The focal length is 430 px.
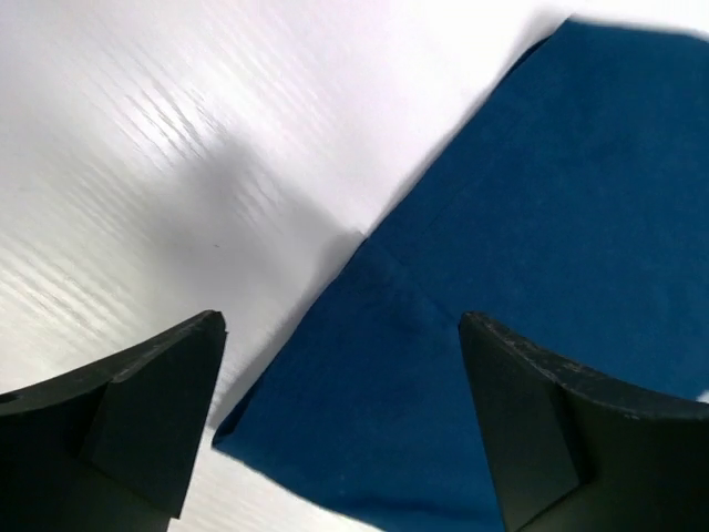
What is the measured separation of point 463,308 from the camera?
216 millimetres

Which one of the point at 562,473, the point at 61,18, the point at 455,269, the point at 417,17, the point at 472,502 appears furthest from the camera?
the point at 472,502

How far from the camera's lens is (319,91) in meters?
0.17

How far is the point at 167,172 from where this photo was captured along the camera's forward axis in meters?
0.16

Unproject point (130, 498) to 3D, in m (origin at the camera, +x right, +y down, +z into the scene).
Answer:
(-0.047, 0.047, 0.089)

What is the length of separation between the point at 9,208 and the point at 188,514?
0.14 m

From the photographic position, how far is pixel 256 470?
19.7cm

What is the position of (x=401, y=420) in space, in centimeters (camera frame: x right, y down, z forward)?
(2.2, 7.4, 21.6)

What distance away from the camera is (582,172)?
0.23m

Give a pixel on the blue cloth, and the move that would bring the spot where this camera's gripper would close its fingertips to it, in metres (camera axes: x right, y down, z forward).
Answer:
(532, 222), offset (0.095, -0.042, 0.071)

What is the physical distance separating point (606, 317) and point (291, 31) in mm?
224

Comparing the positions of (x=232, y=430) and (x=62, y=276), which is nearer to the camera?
(x=62, y=276)

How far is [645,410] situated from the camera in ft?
0.20

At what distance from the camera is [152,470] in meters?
0.10

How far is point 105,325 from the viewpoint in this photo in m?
0.17

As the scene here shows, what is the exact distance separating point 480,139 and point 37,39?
0.17m

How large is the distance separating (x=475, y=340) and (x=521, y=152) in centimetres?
12.1

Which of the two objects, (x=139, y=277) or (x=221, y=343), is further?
(x=139, y=277)
